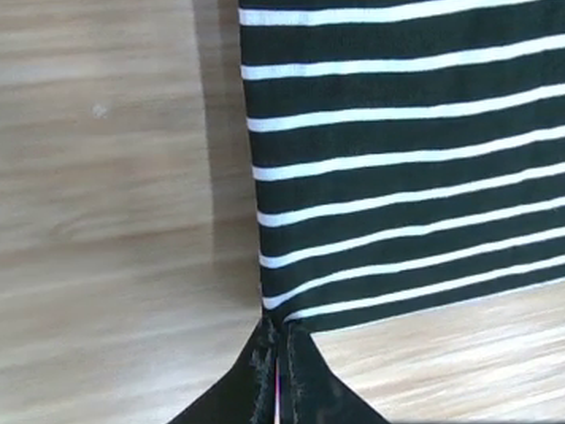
Question: Please verify whether the lens is less than 18 cm from the spot at pixel (x=75, y=161).
Answer: Yes

Question: Please verify whether the lens is less than 6 cm from the spot at pixel (x=303, y=258).
Answer: No

Question: Please verify whether the lens is less than 7.3 cm from the spot at pixel (x=554, y=116).
Answer: No

Question: Please verify whether the lens is less than 30 cm from the spot at pixel (x=476, y=43).
Answer: Yes

Question: Please verify whether the lens is less than 8 cm from the spot at pixel (x=64, y=70).
Answer: No

